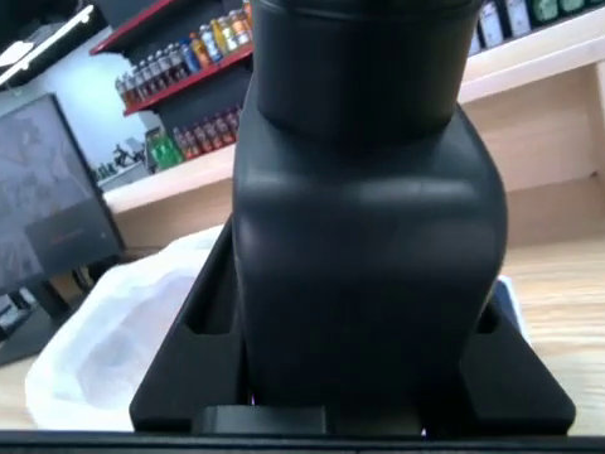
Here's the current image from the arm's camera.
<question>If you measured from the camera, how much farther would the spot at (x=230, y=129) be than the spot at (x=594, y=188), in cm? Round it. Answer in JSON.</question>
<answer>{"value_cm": 179}</answer>
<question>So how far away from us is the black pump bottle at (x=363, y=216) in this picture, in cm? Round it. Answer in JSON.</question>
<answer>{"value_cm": 5}</answer>
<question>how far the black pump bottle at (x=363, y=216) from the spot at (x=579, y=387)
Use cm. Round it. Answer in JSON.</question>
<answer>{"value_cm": 31}</answer>
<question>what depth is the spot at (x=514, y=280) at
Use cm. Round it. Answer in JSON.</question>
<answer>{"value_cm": 39}</answer>
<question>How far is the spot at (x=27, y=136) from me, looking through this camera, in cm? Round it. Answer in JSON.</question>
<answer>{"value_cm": 68}</answer>
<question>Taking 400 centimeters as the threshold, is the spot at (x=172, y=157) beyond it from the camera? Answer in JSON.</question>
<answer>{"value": false}</answer>
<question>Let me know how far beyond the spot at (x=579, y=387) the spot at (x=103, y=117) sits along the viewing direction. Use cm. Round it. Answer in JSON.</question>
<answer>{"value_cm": 427}</answer>
